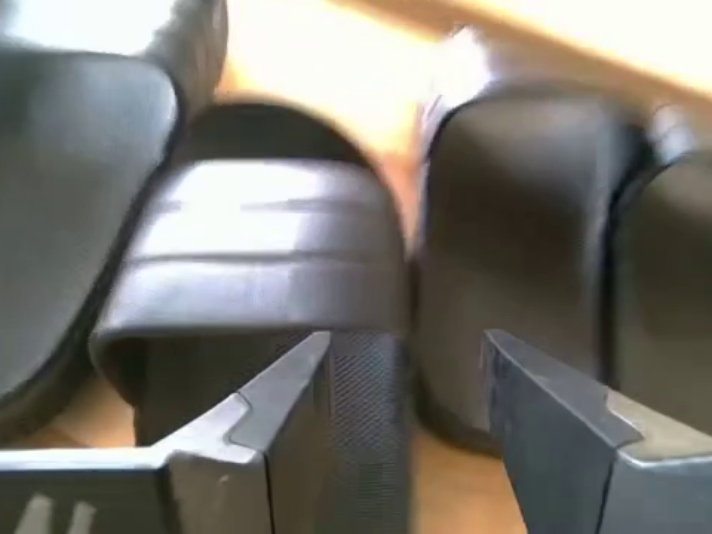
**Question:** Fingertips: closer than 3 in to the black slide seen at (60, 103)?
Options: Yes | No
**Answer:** No

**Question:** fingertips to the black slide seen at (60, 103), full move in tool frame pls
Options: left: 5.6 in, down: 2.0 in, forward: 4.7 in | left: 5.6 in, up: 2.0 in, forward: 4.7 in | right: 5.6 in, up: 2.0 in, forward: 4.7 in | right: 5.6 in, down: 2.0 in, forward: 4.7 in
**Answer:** left: 5.6 in, up: 2.0 in, forward: 4.7 in

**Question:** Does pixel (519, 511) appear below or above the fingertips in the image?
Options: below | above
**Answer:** below

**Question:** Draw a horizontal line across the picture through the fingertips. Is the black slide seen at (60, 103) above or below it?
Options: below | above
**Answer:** above

